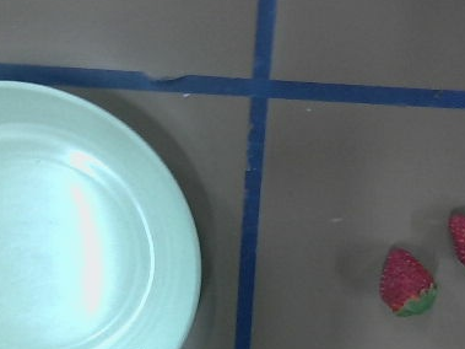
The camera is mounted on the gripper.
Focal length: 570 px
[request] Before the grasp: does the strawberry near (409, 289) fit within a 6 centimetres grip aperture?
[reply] yes
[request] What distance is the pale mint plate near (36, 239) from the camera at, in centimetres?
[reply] 32.2 centimetres
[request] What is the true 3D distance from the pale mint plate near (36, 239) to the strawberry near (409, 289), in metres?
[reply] 0.212 metres
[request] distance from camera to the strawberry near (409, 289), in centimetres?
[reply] 32.5 centimetres
